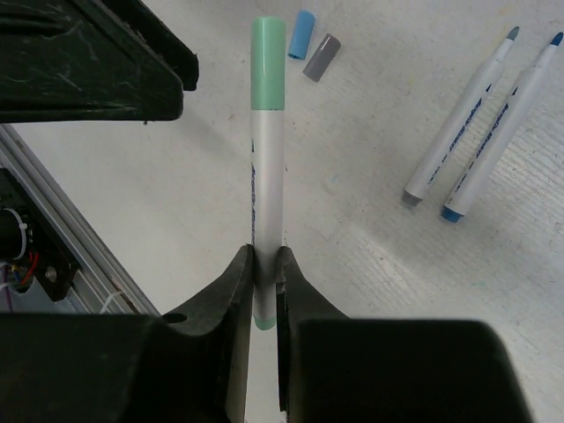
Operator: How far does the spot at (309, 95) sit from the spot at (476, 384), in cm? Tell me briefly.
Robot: Straight line: 24.5 centimeters.
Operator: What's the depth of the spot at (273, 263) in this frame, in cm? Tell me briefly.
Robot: 13.8 centimeters.
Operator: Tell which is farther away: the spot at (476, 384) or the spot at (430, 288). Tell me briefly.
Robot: I'd go with the spot at (430, 288).
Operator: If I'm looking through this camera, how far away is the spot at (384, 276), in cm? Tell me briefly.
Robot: 23.9 centimeters, roughly.
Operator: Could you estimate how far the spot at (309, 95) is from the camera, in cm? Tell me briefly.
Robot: Approximately 25.3 centimeters.
